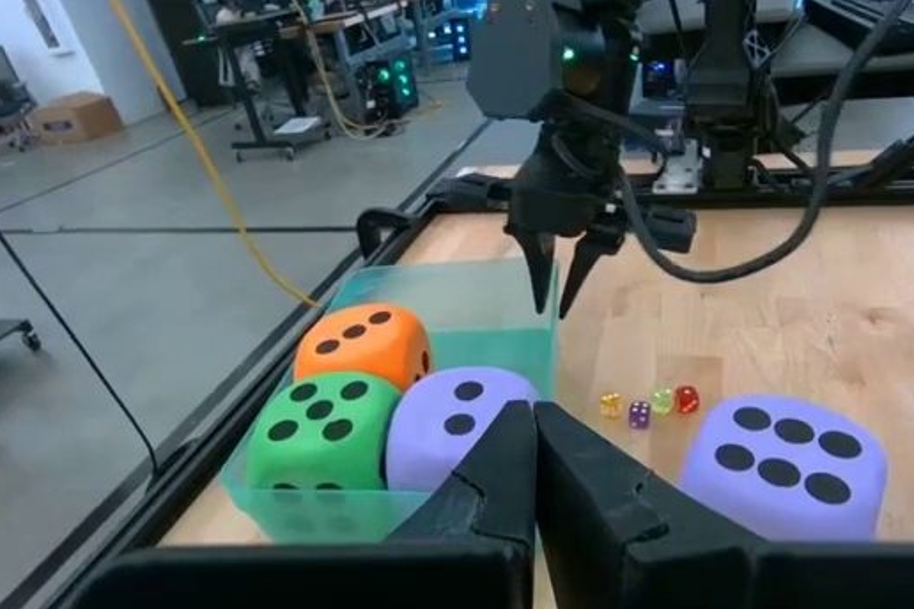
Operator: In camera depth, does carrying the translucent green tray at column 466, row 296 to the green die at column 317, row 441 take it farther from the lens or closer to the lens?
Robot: Closer
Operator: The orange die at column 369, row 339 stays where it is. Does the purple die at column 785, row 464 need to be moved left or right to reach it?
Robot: Left
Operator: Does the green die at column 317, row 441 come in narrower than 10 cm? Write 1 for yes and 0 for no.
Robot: 1
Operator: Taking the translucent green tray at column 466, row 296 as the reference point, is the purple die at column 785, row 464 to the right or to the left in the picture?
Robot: Right
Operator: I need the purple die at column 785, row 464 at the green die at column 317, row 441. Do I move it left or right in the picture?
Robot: Left
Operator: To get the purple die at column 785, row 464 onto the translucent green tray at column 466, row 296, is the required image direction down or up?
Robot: Up
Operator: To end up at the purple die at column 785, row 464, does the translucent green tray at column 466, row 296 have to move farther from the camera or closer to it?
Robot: Closer
